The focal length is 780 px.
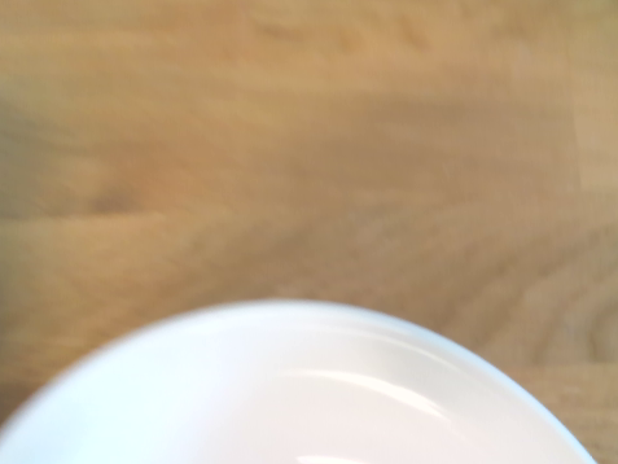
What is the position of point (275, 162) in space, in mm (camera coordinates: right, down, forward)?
(-11, -22, 247)

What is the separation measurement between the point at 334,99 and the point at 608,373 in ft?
0.38

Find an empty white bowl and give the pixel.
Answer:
[297, 442]

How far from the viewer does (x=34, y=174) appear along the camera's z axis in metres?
0.26

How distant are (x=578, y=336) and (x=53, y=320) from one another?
0.15 metres

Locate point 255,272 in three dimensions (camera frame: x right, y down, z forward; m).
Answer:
(-0.016, 0.012, 0.238)

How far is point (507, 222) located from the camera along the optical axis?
0.23 metres

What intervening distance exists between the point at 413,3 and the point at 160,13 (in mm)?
85

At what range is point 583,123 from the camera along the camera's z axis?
0.765ft

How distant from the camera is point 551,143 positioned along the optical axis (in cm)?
23.3

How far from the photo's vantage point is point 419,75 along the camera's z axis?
0.25m

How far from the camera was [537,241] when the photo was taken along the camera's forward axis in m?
0.23

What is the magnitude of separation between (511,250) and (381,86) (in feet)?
0.22

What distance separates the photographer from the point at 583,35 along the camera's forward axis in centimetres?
24.0

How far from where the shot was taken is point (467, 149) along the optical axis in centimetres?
23.7
